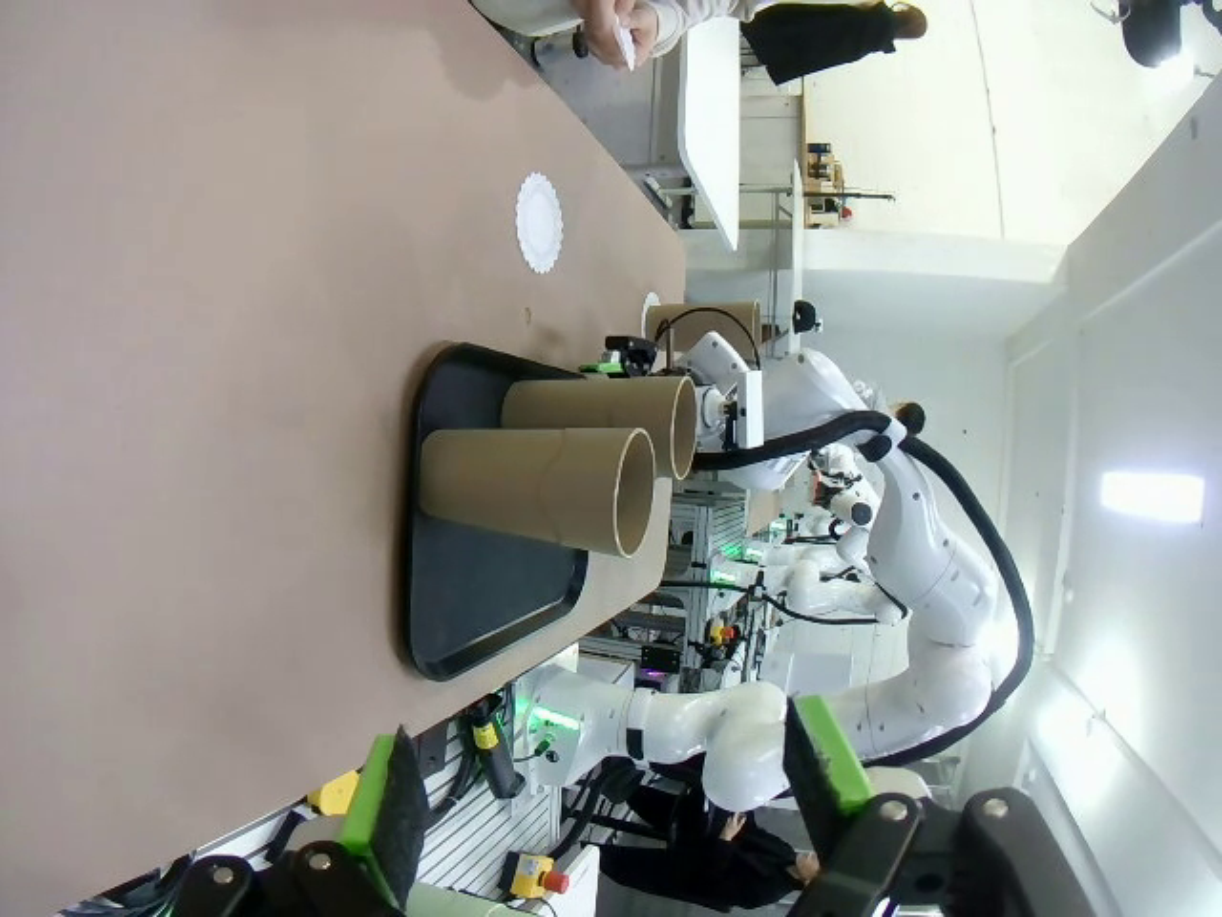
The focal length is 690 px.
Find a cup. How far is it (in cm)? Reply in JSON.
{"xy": [575, 488], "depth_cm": 42.7}
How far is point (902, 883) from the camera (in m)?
0.08
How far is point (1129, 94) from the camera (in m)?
2.96
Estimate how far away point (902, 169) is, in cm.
356.7
